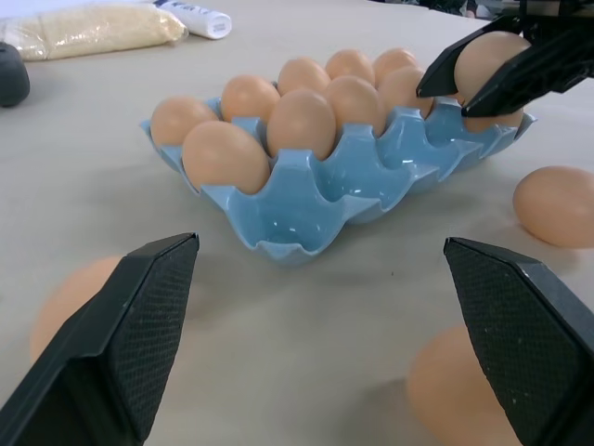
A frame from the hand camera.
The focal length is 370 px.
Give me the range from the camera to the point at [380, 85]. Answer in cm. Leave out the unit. 24.6
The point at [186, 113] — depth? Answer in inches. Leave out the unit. 7.7
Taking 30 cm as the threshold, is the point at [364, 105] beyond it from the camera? no
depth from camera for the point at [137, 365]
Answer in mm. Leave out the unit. 65
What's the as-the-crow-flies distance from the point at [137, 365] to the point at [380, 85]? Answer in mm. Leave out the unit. 232
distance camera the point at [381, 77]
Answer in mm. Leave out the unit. 265
